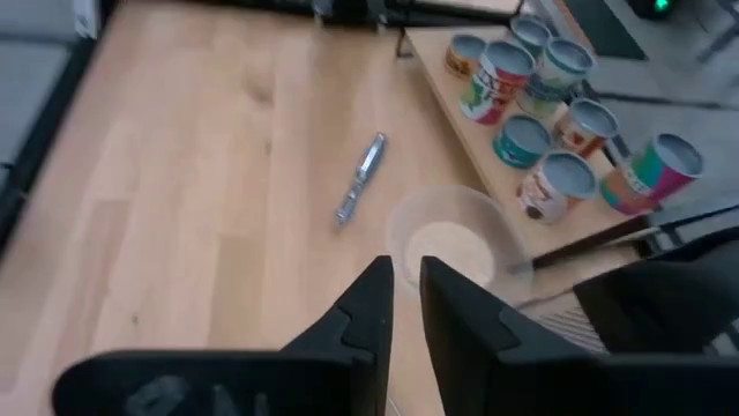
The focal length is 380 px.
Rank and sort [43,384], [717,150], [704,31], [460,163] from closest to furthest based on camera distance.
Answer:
[43,384], [460,163], [717,150], [704,31]

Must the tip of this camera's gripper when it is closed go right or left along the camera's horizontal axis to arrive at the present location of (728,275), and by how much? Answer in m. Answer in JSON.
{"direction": "right", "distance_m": 0.162}

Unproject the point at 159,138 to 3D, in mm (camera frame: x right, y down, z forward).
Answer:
(-249, -83, 446)

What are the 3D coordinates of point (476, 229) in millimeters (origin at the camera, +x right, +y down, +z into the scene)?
(129, 26, 442)

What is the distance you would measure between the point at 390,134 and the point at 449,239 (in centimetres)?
17.6

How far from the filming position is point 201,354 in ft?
0.109

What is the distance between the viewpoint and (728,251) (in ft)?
0.622

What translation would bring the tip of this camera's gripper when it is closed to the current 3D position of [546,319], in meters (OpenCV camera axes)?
(0.119, 0.063, 0.160)

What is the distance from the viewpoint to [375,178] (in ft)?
1.560

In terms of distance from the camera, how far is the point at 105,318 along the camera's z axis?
333 millimetres

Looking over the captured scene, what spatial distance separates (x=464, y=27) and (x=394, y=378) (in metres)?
0.607

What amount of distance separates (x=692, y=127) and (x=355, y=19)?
2.274 meters

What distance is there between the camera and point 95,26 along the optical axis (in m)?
0.512

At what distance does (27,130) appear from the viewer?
41.5cm

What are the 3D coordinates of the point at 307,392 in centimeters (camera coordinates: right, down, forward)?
(-0.5, 1.7, 3.4)

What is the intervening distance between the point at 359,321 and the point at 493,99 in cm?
45.7

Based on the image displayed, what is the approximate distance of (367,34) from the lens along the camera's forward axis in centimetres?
63.5

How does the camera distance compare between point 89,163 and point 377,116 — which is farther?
point 377,116

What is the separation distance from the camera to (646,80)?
2.197m

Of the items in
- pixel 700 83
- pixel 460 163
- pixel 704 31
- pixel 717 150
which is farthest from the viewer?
pixel 704 31

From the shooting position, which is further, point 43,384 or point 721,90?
point 721,90

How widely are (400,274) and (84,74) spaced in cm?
47.4

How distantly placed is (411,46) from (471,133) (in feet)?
0.604

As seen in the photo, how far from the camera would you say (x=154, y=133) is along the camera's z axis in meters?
0.448

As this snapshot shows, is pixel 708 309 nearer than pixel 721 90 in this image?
Yes

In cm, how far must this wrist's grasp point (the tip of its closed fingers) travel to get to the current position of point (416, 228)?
32.7

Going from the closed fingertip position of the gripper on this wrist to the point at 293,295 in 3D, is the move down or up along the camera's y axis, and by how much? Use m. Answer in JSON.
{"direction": "down", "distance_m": 0.070}
